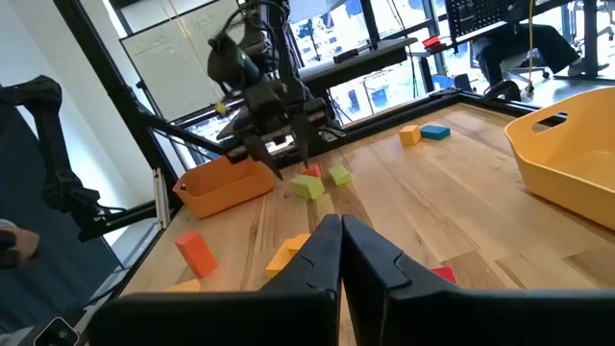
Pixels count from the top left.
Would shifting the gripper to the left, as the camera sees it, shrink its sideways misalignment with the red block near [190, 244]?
yes
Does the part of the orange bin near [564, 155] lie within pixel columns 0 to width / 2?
no
